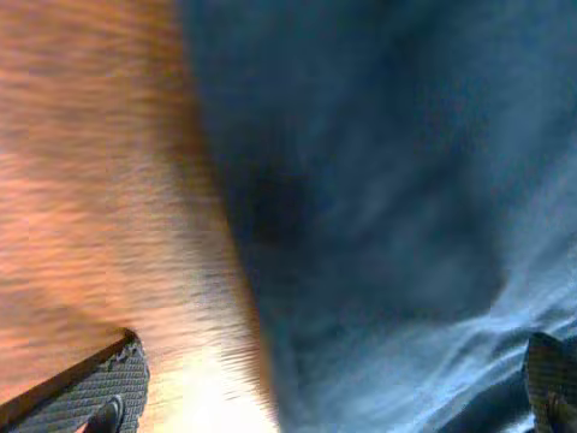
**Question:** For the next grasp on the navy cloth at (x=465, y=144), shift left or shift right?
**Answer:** right

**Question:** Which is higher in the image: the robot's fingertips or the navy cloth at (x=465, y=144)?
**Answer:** the navy cloth at (x=465, y=144)

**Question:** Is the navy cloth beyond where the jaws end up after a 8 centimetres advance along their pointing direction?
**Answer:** no

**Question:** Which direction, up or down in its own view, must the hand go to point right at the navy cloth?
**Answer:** up

